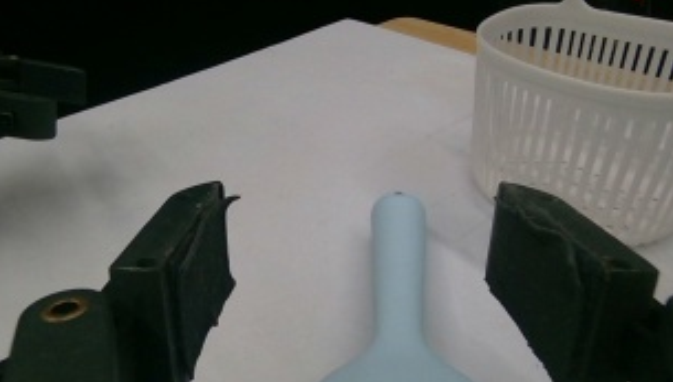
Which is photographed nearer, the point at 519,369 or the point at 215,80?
the point at 519,369

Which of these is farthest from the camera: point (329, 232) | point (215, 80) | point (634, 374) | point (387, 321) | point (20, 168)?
point (215, 80)

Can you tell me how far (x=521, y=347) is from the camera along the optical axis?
21.4 centimetres

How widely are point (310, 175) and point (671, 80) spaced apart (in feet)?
0.727

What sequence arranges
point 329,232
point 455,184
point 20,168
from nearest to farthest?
point 329,232
point 455,184
point 20,168

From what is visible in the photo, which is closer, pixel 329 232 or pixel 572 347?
pixel 572 347

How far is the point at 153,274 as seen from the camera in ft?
0.227

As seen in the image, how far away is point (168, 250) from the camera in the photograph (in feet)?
0.244

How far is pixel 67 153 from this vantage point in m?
0.388

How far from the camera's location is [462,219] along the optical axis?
0.288 meters

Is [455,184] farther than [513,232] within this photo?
Yes

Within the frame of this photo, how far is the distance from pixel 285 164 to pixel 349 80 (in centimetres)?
14.8

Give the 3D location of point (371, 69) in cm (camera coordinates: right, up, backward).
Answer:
(3.4, 12.0, -48.0)

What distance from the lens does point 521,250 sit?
0.092 metres

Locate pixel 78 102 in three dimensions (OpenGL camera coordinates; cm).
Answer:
(-17.9, 6.1, -32.6)

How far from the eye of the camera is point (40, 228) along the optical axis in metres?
0.311

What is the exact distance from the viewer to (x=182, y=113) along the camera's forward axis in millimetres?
433

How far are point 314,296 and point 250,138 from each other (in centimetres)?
18.0

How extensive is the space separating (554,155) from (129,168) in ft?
0.964

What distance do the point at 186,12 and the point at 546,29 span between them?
27.21 inches

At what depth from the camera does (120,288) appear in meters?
0.070

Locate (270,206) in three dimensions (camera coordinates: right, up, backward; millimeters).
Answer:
(-44, -10, -312)

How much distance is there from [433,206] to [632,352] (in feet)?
0.745
